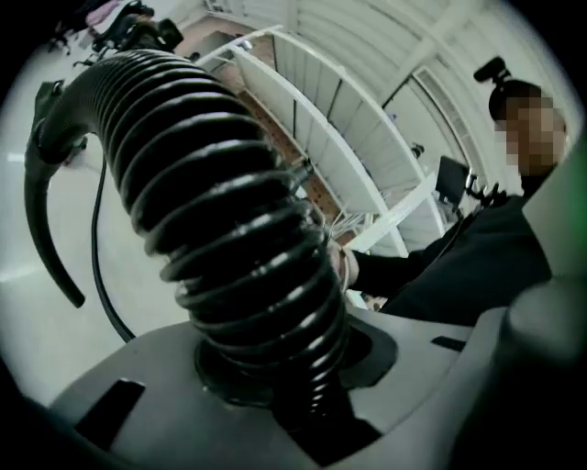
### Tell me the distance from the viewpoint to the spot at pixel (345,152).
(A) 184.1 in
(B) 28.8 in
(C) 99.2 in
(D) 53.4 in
B

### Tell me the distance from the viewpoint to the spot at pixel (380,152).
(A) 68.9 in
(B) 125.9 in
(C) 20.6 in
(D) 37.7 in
D

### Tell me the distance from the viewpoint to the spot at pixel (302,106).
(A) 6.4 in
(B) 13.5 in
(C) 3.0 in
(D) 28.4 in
D

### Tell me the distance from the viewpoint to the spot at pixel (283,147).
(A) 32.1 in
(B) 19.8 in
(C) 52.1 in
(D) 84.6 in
C

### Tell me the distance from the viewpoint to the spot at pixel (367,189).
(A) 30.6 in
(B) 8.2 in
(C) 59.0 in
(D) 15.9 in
A

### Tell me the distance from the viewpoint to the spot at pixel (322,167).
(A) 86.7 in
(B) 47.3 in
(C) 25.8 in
B

